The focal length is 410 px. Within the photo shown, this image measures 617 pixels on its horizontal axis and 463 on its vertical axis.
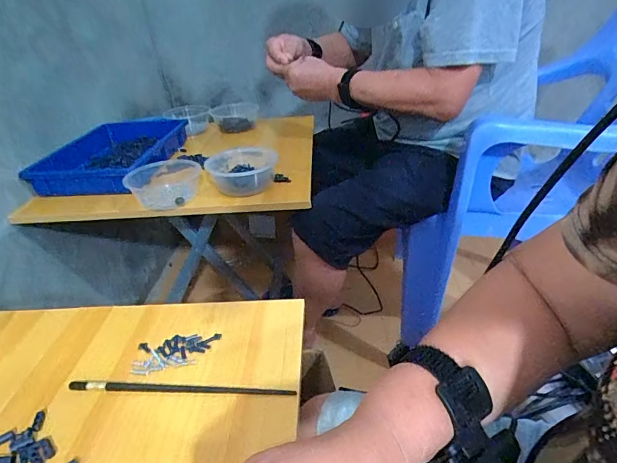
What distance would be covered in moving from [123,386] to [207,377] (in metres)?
0.08

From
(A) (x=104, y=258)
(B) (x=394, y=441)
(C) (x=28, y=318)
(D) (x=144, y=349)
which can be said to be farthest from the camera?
(A) (x=104, y=258)

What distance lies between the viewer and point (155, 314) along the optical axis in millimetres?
496

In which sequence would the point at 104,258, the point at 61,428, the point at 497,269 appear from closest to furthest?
1. the point at 497,269
2. the point at 61,428
3. the point at 104,258

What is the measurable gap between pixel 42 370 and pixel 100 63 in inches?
30.34

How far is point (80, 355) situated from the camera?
0.44 m

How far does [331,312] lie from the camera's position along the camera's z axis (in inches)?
43.74

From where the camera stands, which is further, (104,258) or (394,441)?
(104,258)

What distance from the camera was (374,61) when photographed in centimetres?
81.3

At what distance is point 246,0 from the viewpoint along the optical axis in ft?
3.04

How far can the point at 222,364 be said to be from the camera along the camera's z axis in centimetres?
42.8

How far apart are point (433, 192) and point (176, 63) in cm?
75.5

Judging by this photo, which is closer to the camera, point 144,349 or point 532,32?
point 144,349

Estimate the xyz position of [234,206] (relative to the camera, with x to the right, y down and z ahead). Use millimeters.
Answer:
(-130, -45, 727)

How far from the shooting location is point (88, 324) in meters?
0.48

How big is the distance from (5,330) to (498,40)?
2.516 feet

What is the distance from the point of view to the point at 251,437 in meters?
0.36

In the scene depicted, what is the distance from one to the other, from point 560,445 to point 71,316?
51.1 centimetres

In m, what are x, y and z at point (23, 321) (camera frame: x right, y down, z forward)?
(-0.343, 0.109, 0.496)

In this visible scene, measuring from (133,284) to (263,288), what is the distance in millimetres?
368

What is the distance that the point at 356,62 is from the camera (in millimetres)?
951

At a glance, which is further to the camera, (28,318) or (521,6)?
(521,6)

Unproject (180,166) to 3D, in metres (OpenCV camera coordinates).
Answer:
(-0.252, -0.127, 0.808)
